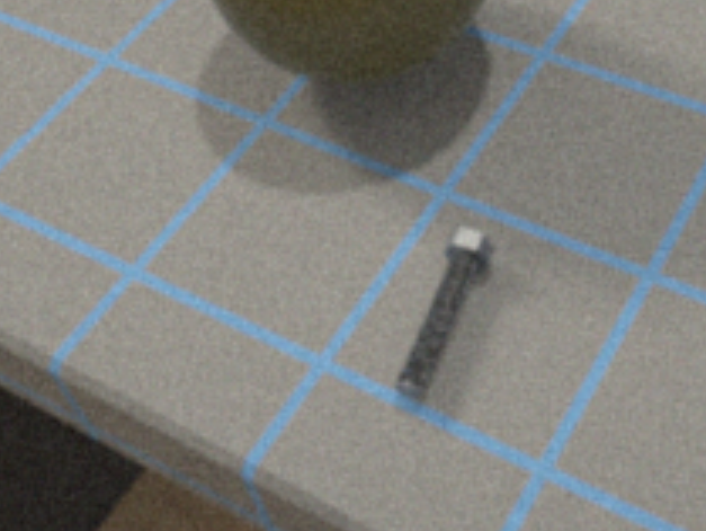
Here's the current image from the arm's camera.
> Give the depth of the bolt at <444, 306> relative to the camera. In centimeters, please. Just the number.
19.8
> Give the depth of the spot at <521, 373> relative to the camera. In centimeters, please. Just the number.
19.5
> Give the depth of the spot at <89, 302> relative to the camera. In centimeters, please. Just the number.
21.7
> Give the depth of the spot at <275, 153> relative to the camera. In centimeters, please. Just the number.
23.3
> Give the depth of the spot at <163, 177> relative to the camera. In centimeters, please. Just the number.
23.3
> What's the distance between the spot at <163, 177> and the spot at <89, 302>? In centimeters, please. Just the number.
3.2
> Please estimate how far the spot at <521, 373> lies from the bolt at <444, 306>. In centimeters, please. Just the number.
1.8
